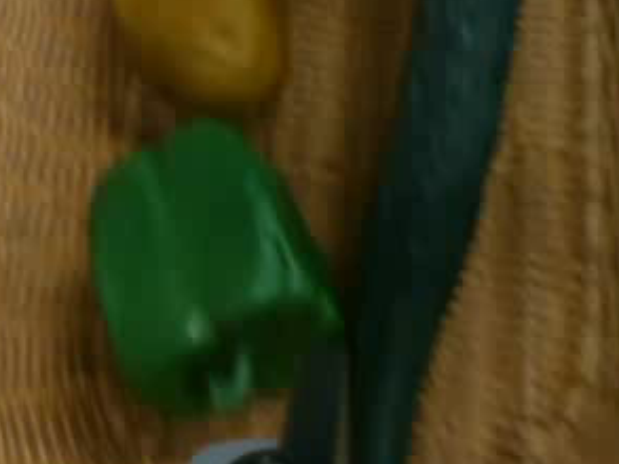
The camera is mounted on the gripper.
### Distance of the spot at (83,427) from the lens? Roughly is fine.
Roughly 42 centimetres.

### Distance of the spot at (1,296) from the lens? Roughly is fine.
Roughly 43 centimetres.

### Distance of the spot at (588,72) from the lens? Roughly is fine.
Roughly 44 centimetres.

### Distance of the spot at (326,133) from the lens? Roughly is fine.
Roughly 45 centimetres.

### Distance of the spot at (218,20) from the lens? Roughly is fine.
Roughly 42 centimetres.

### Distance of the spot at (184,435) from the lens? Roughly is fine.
Roughly 42 centimetres.

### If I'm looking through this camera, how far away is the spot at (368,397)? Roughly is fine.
The camera is 38 centimetres from the spot at (368,397).

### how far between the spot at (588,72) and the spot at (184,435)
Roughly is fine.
They're about 18 centimetres apart.

